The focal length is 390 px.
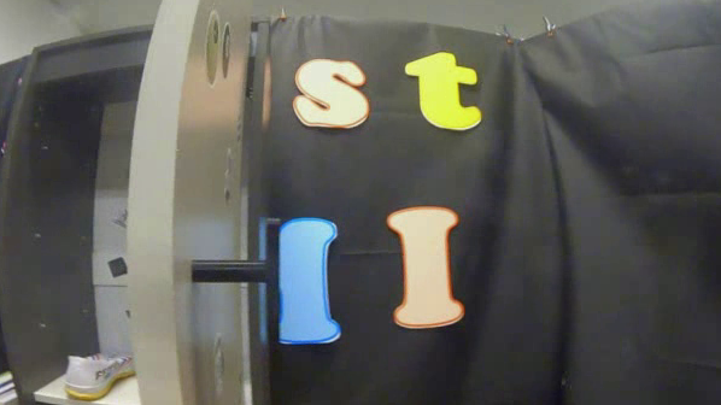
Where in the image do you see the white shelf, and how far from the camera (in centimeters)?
[105,401], 40.1 centimeters

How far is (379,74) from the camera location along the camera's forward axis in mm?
1062

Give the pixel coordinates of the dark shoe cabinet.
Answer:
(58,229)

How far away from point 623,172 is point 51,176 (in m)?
1.116

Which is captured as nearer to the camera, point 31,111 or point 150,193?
point 150,193

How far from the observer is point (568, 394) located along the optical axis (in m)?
0.725

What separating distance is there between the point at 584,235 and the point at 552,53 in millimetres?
590

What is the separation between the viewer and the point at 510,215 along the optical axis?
37.97 inches

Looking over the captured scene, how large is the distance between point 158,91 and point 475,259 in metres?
0.930

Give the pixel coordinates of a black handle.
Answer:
(244,270)

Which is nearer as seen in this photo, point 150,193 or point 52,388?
point 150,193

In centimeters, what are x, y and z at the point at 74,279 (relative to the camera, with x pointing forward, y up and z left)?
(58.4, -13.6, 53.1)

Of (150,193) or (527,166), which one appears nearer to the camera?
(150,193)

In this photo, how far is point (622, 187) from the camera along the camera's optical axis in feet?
2.438

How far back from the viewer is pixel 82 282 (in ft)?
2.018

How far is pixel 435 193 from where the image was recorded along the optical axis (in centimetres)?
98.4

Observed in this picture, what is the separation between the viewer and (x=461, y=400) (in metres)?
0.869

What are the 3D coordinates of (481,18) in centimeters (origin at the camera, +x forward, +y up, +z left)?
(122.6, 77.4, -43.7)

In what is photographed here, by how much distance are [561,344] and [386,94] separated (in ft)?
2.800

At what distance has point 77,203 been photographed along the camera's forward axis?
61.9 cm
